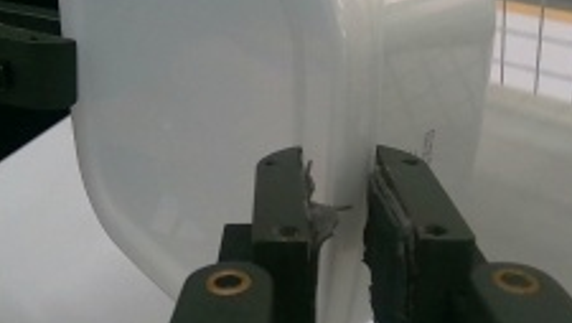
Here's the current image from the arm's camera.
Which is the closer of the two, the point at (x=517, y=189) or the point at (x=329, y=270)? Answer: point at (x=329, y=270)
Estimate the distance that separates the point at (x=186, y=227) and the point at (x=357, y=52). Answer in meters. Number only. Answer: 0.096
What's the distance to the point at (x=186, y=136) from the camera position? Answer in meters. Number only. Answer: 0.155
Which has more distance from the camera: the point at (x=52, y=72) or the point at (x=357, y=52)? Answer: point at (x=52, y=72)
